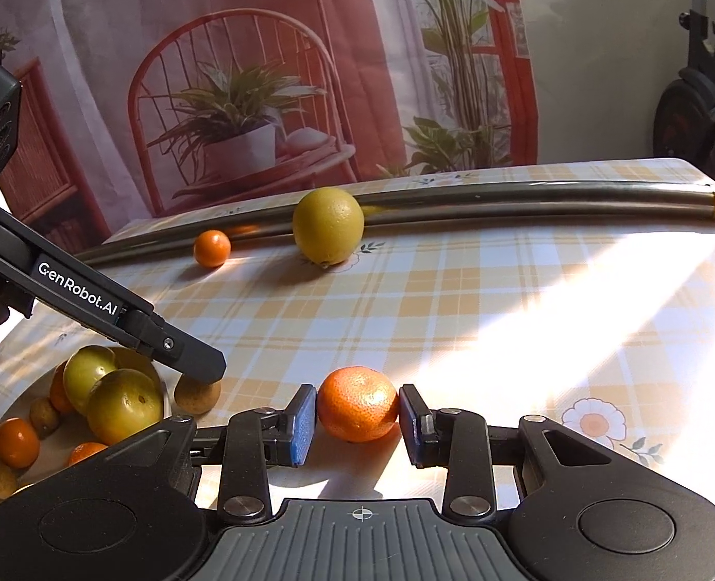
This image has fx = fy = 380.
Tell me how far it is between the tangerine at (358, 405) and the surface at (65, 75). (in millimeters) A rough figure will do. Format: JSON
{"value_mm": 783}
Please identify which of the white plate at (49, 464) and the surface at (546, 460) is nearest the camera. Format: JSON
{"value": "surface at (546, 460)"}
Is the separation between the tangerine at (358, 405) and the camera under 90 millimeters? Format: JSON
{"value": false}
